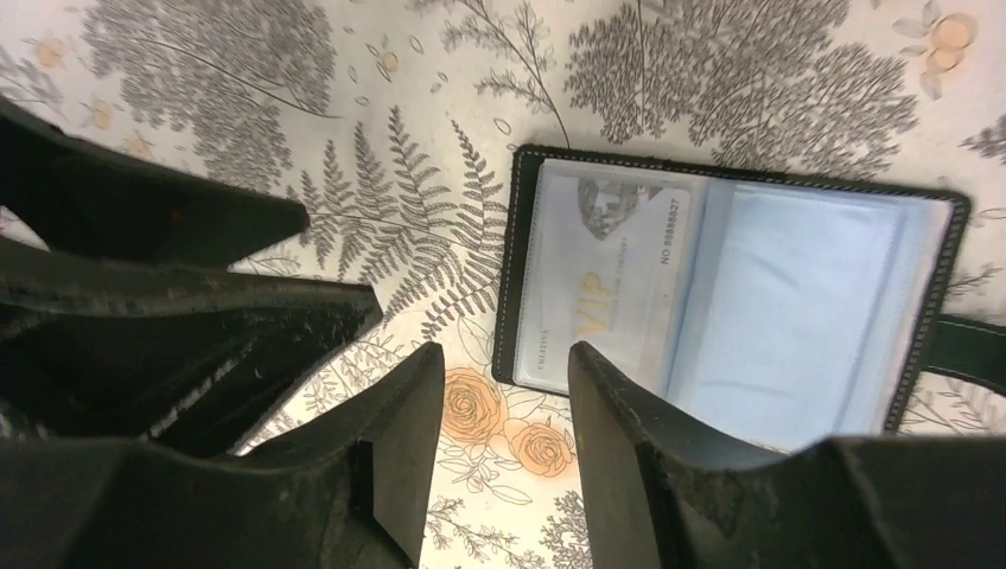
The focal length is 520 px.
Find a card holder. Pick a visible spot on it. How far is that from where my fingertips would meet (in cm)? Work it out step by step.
Where the fingertips would meet: pixel (505, 353), depth ≈ 14.9 cm
Card holder: pixel (749, 283), depth ≈ 18.6 cm
Ahead = object depth - fingertip depth = 18.6 - 14.9 = 3.7 cm
Right of the fingertips ≈ 8.8 cm
Down from the fingertips ≈ -2.1 cm
Total distance = √(ahead² + right² + down²) = √(3.7² + 8.8² + (-2.1)²) = 9.8 cm
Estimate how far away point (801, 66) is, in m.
0.177
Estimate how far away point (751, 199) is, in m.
0.180
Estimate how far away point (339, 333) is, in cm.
15.9
